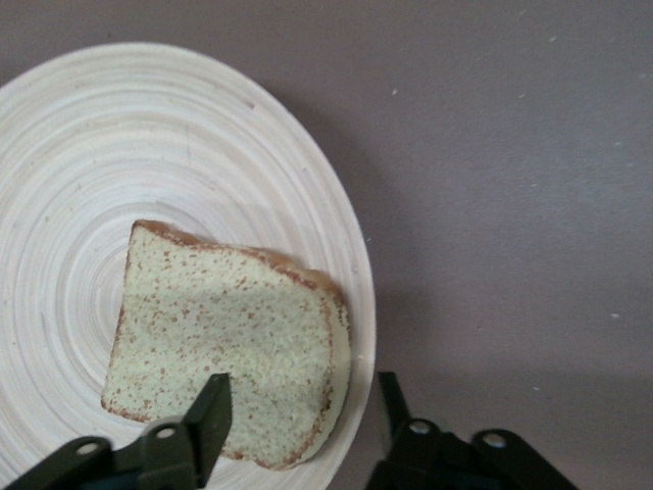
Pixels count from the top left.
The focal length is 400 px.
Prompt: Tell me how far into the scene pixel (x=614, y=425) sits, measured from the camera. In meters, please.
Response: Around 0.21 meters.

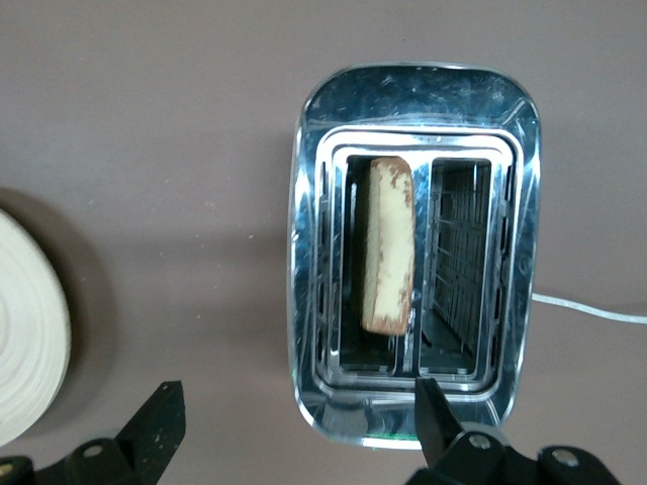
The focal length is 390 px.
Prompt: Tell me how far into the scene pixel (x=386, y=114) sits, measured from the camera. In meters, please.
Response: Around 0.23 meters.

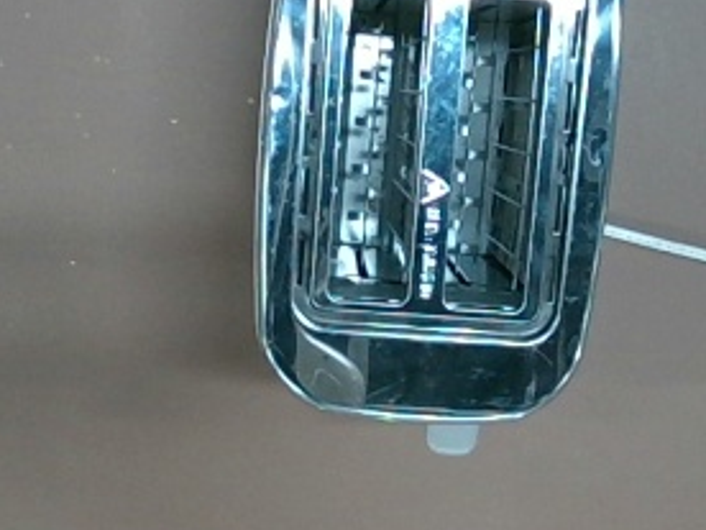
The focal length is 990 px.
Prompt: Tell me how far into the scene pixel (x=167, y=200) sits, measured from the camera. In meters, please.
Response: Around 0.61 meters.

